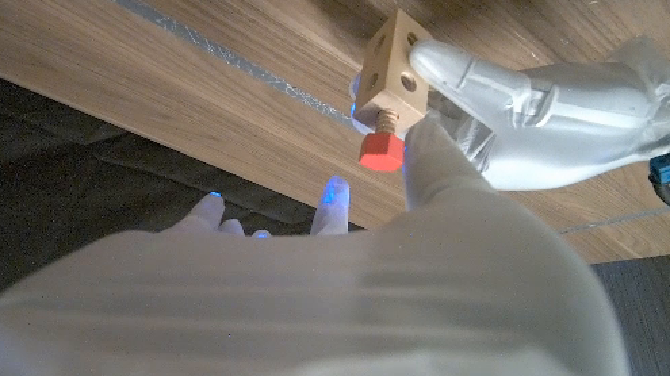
1. What's the z-distance of the point at (x=317, y=108) from the camera?
Maybe 42 centimetres.
2. I need the actual distance from the point at (x=626, y=210) to the point at (x=317, y=108), not the on-screen one.
55 centimetres
3. Is the distance from the camera to the point at (x=31, y=33) greater than the distance to the point at (x=286, y=234)?
No
4. How far do you reckon the point at (x=182, y=76) is from the point at (x=31, y=33)?
I get 18 centimetres.
